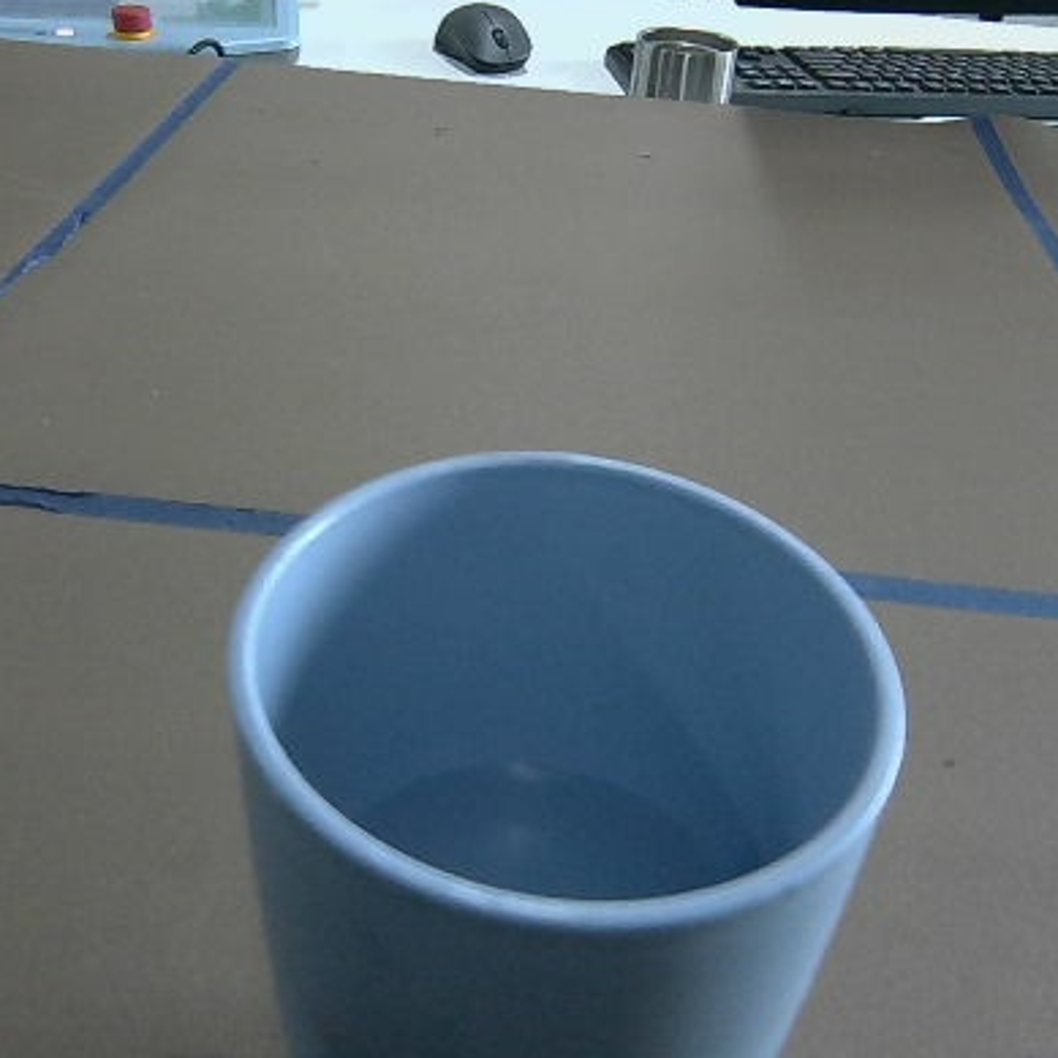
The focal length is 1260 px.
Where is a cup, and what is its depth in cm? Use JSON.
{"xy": [567, 716], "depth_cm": 20.0}
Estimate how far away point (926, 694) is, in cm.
29.5
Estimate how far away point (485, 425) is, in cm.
38.5
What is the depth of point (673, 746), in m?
0.192
